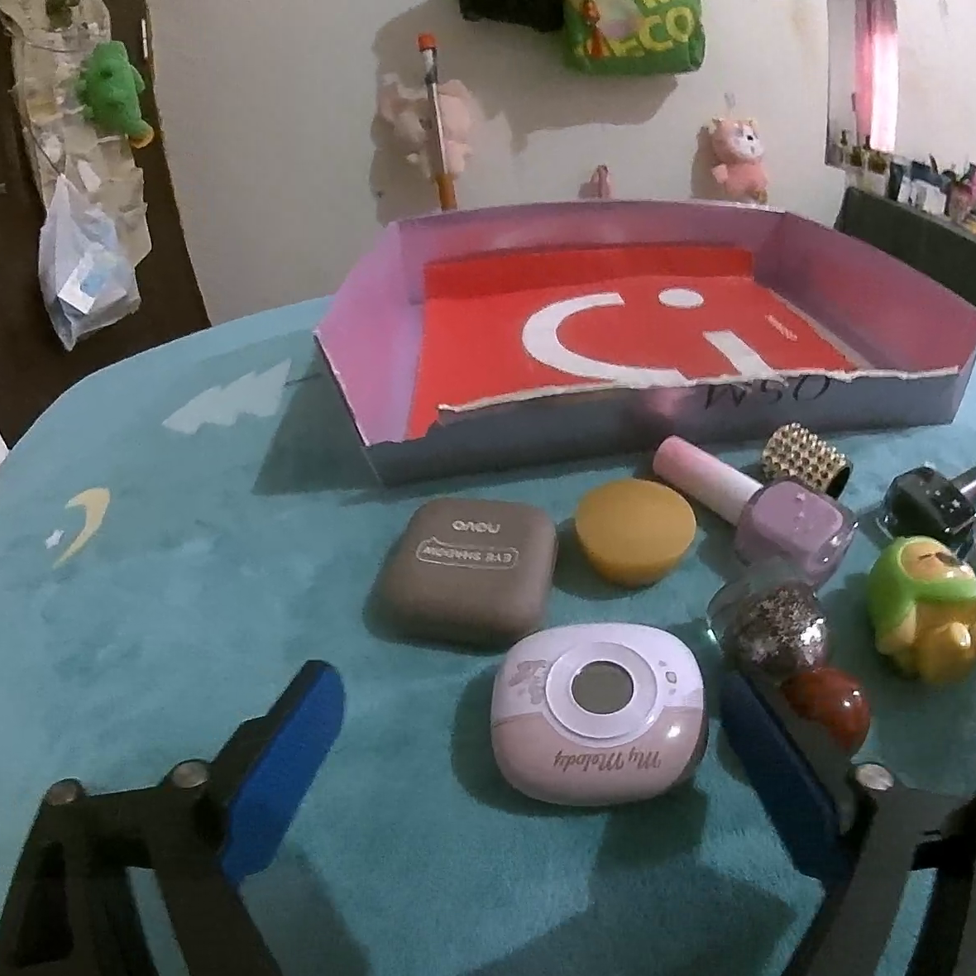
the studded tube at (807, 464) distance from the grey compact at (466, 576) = 5.0 inches
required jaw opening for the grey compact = 2.0 inches
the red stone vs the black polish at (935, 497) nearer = the red stone
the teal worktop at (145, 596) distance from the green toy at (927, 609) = 10.7 inches
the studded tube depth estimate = 6.5 inches
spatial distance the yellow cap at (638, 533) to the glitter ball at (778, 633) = 2.1 inches
